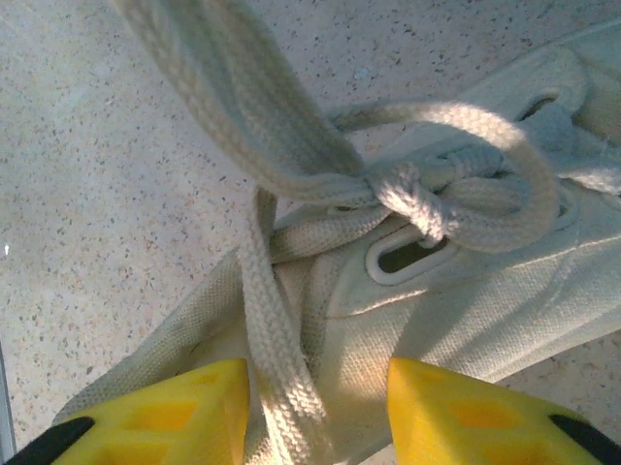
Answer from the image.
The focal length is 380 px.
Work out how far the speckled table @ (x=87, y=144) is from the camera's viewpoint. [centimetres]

27.0 centimetres

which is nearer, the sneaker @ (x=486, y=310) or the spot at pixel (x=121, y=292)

the sneaker @ (x=486, y=310)

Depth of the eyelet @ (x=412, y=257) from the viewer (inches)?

3.8 inches

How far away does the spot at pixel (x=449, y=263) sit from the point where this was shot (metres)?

0.094 metres

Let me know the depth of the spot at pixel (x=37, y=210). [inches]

10.6 inches

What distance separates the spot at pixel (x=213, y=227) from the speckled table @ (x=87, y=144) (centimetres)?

13.7 centimetres

